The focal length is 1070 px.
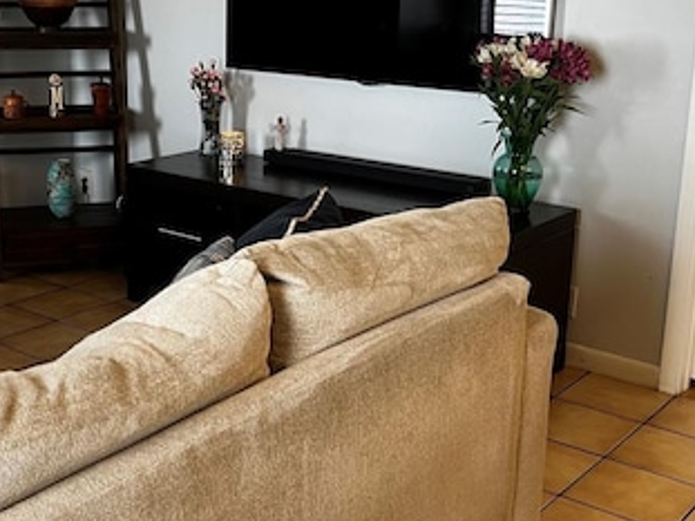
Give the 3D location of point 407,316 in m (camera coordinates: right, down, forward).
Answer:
(0.10, 0.10, 1.89)

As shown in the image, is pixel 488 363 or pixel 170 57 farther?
pixel 170 57

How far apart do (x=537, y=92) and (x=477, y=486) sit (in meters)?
1.60

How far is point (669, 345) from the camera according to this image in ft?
11.5

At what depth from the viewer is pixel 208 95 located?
166 inches

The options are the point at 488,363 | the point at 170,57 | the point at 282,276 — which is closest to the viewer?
the point at 282,276

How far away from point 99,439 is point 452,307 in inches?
32.7

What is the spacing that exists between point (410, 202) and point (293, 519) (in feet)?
6.88

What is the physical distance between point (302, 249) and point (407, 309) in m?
0.23

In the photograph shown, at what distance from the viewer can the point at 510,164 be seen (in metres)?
3.41

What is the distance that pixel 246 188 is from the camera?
3756mm

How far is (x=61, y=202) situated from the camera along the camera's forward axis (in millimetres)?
4628

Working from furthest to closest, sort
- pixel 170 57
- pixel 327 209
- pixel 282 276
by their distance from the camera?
pixel 170 57, pixel 327 209, pixel 282 276

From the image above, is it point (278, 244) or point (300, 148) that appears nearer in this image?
point (278, 244)

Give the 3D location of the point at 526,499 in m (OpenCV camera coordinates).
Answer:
(0.38, 0.51, 2.31)

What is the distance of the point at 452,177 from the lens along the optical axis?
145 inches

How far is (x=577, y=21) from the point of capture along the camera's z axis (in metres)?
3.46

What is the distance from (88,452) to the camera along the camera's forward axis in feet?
4.28

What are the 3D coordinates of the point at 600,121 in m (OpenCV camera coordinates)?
(0.81, -0.45, 3.49)

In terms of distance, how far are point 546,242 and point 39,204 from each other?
2.57m

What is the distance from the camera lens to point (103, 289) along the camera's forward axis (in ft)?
14.5

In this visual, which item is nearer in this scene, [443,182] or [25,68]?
[443,182]

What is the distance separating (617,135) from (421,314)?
1.79 m
